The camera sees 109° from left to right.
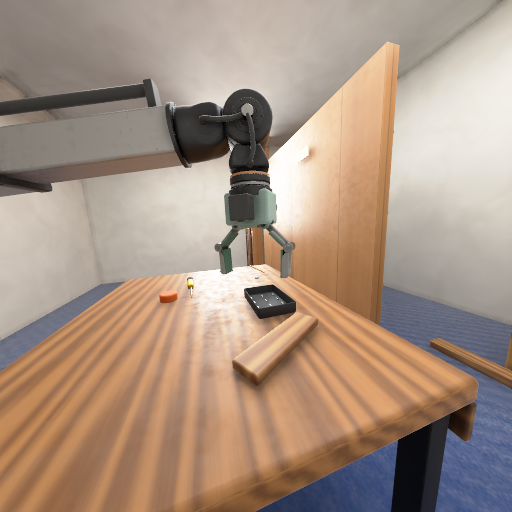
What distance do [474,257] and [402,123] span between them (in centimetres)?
170.9

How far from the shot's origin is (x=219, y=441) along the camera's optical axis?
24.6 cm

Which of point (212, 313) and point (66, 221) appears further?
point (66, 221)

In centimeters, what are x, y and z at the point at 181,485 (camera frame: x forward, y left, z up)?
(20.6, 8.4, -25.8)

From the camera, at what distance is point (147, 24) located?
150.0cm

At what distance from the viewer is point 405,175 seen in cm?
222.9

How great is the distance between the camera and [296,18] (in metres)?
1.51

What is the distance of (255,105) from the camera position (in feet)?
0.79

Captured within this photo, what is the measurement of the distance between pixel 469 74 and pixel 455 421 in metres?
2.81

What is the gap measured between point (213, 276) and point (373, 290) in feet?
3.67

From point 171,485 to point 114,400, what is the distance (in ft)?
0.60

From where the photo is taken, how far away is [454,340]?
1398 mm

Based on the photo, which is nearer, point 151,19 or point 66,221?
point 151,19

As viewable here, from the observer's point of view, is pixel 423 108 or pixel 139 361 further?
pixel 423 108

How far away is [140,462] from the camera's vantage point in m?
0.23

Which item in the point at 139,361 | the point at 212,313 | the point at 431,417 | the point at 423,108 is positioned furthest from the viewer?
the point at 423,108

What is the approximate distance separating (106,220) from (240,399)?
4067 mm

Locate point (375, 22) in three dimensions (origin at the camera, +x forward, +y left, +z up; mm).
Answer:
(1565, -1022, 1997)

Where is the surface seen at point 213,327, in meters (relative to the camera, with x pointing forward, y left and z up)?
(0.528, 0.123, -0.206)

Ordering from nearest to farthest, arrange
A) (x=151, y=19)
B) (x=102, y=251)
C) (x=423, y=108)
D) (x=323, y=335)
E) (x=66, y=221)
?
(x=323, y=335), (x=151, y=19), (x=423, y=108), (x=66, y=221), (x=102, y=251)

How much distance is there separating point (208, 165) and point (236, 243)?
1.65 metres

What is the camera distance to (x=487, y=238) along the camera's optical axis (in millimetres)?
1637

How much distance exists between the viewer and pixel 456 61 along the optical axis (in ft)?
5.65
